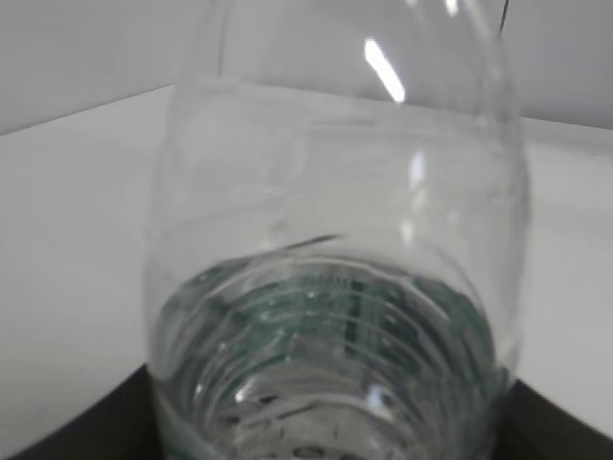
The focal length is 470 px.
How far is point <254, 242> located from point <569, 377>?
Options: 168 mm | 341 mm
168 mm
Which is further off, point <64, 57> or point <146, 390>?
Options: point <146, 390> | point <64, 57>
point <64, 57>
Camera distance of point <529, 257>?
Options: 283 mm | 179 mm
283 mm
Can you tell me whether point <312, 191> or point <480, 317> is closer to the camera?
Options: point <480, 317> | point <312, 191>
point <480, 317>
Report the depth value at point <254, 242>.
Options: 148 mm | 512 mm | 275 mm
275 mm
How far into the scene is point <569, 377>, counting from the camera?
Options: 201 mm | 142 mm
201 mm
